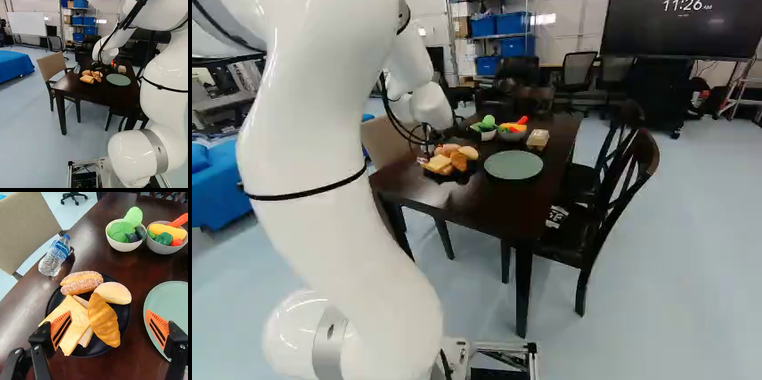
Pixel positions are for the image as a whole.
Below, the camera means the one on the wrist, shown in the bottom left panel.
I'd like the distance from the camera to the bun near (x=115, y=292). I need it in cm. 25.7 centimeters
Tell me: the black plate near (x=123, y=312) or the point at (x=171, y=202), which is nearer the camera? the black plate near (x=123, y=312)
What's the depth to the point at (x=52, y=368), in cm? 24.1 centimeters
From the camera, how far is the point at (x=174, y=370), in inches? 2.7 inches
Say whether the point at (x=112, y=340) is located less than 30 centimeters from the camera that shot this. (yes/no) yes
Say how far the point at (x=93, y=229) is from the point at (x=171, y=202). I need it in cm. 59.5 centimeters
